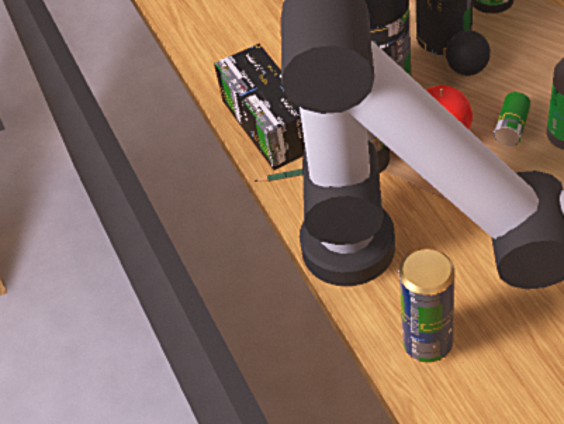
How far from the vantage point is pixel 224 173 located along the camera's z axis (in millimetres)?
2487

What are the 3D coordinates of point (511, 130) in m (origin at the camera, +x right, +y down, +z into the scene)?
(0.271, -0.097, 1.178)

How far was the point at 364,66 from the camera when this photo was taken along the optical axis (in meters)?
0.859

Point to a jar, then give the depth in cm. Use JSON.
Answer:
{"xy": [443, 0], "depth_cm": 123.6}

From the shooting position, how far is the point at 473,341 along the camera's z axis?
1039mm

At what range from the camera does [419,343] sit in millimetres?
998

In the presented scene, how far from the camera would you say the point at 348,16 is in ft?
2.858

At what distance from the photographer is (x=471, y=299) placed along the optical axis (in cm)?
107.2

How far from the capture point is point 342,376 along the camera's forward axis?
2091mm

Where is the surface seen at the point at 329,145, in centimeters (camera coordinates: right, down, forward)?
(4.6, -6.3, 95.5)

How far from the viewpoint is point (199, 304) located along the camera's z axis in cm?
94.2

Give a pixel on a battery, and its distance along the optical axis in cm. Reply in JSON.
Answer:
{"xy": [512, 119], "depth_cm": 118.4}
